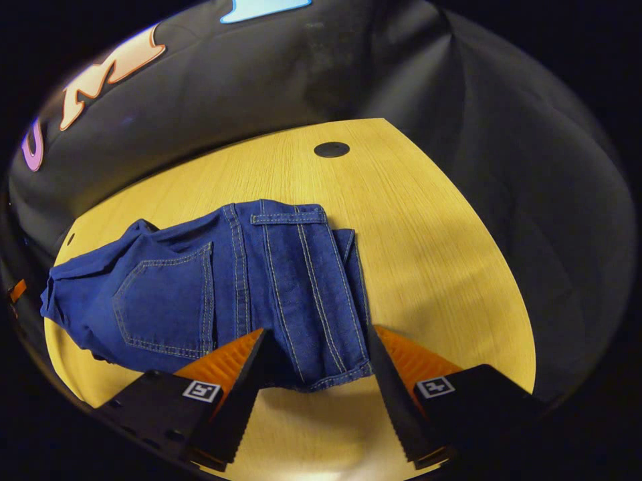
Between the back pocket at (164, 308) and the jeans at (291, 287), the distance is 11.6 cm.
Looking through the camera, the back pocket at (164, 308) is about 13.7 cm away.
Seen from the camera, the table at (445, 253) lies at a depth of 16.1 cm.
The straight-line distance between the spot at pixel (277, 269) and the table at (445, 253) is 13.9 cm.
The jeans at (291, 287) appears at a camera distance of 14.3 cm.
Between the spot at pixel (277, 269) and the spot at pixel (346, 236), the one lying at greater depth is the spot at pixel (346, 236).
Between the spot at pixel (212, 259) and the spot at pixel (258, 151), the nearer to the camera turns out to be the spot at pixel (212, 259).
